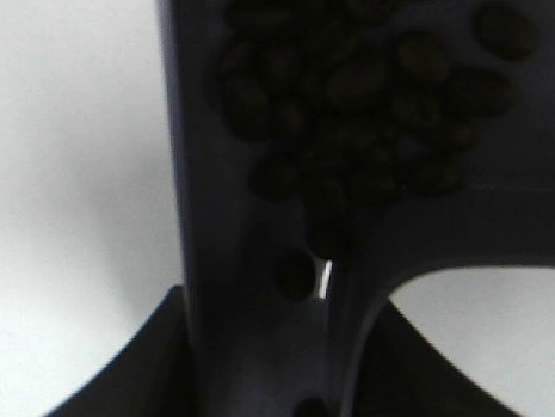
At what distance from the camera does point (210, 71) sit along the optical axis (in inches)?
4.63

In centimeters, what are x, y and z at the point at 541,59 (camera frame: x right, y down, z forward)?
(5.3, -3.0, 11.8)

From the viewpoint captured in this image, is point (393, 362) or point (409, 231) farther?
point (409, 231)

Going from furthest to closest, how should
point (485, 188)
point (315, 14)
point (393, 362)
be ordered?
point (485, 188)
point (315, 14)
point (393, 362)

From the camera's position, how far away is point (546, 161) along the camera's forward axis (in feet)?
0.423

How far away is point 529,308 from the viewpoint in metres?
0.136

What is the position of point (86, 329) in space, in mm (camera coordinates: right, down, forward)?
(-46, 29, 144)

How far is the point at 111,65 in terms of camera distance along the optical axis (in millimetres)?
108

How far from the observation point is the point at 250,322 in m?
0.144

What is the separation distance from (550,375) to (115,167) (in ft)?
0.373

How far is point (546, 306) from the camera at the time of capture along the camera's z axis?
13.6cm

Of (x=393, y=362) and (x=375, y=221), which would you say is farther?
(x=375, y=221)

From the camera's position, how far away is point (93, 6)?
4.01 inches

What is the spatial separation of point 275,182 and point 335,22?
0.036 m

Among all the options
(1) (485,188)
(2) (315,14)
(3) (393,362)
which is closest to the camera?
(3) (393,362)

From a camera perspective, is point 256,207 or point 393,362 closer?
point 393,362

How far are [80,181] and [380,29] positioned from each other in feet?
0.224

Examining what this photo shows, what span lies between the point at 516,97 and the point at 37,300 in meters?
0.115

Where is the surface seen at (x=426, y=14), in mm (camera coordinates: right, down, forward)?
(29, -38, 114)

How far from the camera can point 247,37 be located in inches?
4.48

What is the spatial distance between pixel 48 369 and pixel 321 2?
111 millimetres

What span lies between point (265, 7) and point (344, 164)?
3.7cm

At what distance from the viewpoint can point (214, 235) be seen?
0.135 meters
